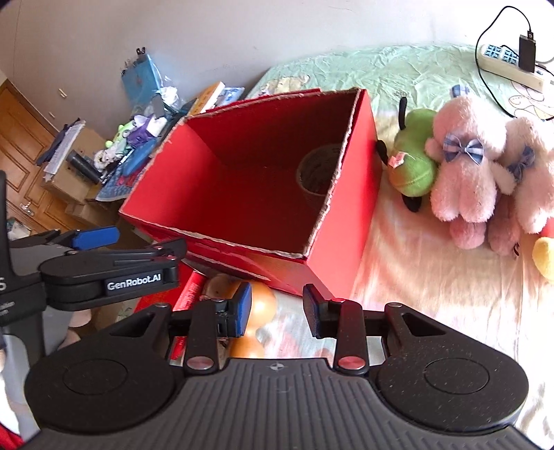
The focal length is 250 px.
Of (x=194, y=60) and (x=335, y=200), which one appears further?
(x=194, y=60)

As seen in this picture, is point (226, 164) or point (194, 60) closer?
point (226, 164)

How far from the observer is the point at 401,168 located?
0.18 metres

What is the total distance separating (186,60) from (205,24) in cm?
13.6

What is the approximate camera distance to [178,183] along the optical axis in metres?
0.33

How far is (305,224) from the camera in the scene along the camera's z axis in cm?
27.1

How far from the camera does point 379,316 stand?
8.7 centimetres

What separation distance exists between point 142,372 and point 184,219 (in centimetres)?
31.0

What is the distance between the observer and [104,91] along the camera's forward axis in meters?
0.77

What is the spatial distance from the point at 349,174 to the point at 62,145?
1157mm

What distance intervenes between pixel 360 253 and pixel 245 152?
200 mm

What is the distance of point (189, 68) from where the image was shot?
613 mm

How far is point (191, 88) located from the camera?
675mm

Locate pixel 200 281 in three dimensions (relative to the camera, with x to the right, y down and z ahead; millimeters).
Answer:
(-80, 50, 254)

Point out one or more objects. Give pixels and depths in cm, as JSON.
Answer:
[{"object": "green plush", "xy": [414, 166], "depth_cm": 17.2}, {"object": "pink plush", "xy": [464, 173], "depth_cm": 14.9}, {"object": "orange gourd-shaped toy", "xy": [260, 305], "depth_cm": 20.6}]

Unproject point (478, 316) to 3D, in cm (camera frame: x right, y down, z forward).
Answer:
(15.3, 6.6, 15.2)

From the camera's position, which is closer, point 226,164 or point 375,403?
point 375,403

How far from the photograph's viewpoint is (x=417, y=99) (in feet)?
0.97
